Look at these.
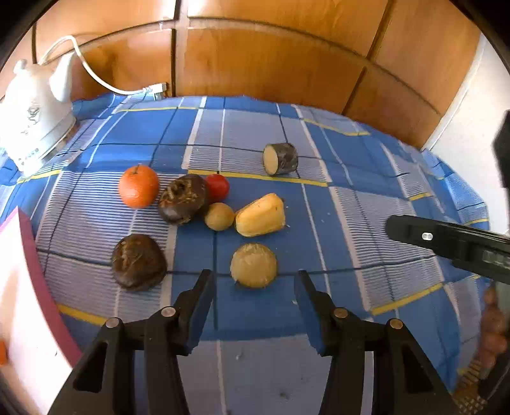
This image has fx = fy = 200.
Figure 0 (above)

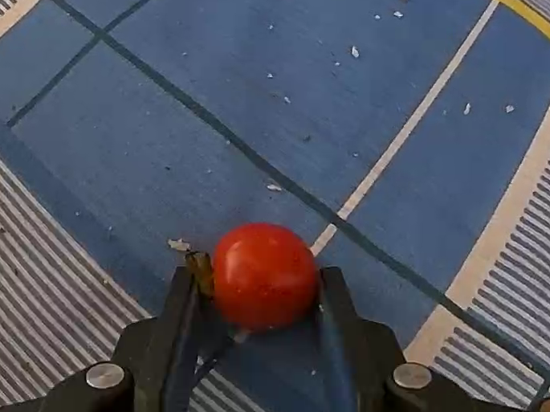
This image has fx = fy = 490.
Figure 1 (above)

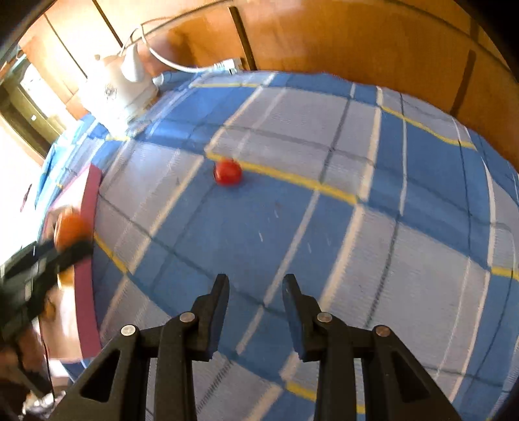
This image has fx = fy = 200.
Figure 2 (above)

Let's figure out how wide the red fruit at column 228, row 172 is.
27 mm
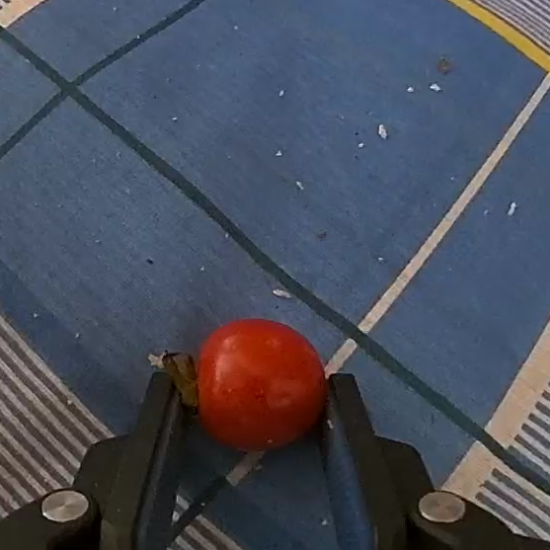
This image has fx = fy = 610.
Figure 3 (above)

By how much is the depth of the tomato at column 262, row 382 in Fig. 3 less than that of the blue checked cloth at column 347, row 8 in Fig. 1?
53 mm
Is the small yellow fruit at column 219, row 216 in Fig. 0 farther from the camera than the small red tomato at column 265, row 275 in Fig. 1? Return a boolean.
true
